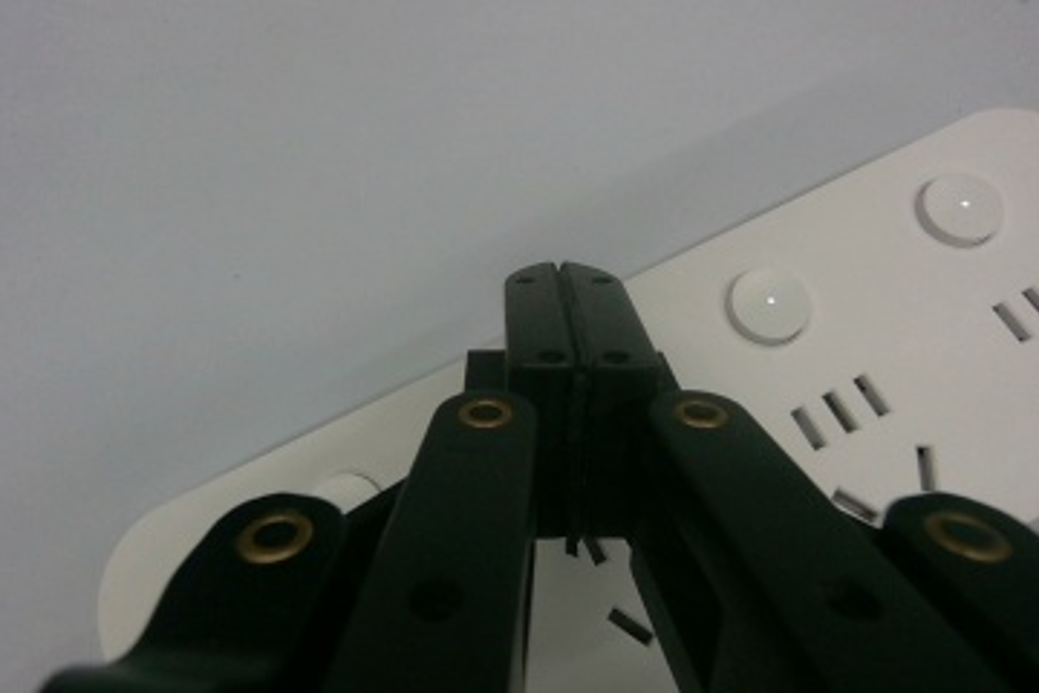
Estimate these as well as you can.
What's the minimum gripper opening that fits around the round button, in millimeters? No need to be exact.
15
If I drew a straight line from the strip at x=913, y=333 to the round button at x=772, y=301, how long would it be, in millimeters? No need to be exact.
25
